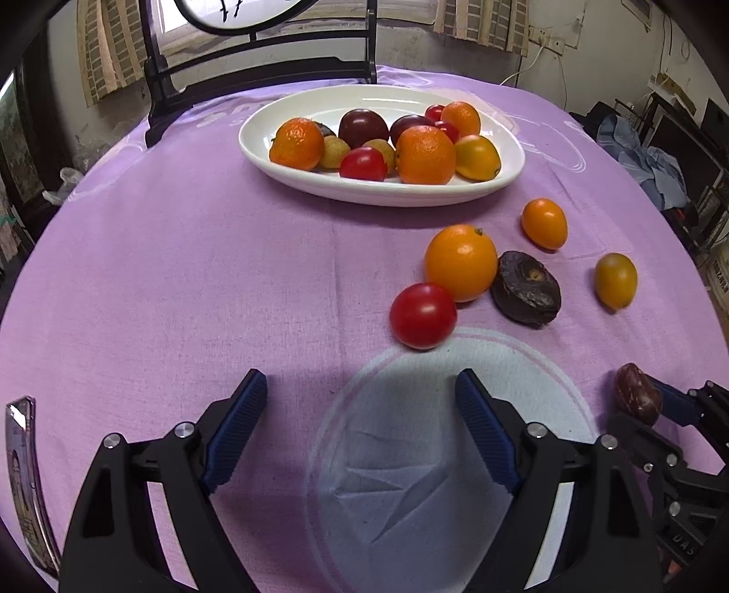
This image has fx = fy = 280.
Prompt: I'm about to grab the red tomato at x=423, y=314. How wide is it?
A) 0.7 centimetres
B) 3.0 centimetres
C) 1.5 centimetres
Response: B) 3.0 centimetres

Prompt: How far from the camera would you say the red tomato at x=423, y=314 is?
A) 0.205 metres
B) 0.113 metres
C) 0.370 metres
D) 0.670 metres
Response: B) 0.113 metres

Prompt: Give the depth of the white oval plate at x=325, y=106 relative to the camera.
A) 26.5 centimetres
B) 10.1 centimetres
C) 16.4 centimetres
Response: A) 26.5 centimetres

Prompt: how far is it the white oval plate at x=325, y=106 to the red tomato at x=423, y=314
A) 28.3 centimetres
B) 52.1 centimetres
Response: A) 28.3 centimetres

